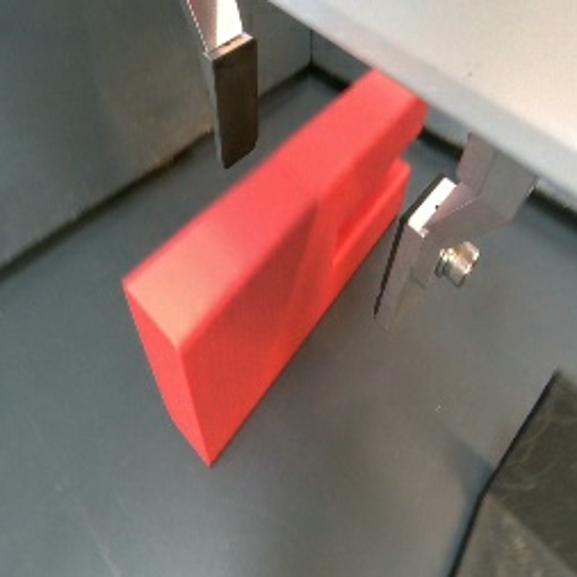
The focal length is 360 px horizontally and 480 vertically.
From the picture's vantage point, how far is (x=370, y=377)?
6.21 inches

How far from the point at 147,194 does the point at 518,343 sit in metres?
0.21

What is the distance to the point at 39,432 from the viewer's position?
138 millimetres

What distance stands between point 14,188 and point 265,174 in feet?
0.44

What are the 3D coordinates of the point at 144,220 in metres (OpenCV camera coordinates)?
(-0.081, -0.029, 0.199)

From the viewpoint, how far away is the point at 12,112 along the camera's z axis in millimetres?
170

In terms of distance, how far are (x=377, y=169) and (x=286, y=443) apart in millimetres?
93

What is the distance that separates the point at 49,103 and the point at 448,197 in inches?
7.56

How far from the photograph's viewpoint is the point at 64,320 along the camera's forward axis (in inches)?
6.47

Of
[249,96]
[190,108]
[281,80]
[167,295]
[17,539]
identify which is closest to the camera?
[167,295]

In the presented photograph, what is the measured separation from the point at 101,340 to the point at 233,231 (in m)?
0.09

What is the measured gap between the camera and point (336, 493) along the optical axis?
13.3 cm

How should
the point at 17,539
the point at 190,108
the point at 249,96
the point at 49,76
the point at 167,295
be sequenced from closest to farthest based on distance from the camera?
the point at 167,295
the point at 17,539
the point at 249,96
the point at 49,76
the point at 190,108

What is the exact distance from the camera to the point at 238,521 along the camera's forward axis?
12.7cm

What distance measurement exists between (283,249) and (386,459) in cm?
7.7

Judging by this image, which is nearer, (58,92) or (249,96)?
(249,96)

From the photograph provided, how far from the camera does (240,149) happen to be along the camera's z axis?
0.17 metres

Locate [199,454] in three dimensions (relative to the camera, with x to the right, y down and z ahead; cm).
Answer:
(-3.4, 4.8, 13.7)

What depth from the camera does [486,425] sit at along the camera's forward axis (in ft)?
0.49

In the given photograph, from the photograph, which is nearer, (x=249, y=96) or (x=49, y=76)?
(x=249, y=96)

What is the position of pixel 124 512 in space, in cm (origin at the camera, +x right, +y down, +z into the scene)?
(-5.9, 6.0, 12.6)

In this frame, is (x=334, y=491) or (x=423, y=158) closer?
(x=334, y=491)

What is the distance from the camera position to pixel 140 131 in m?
0.21
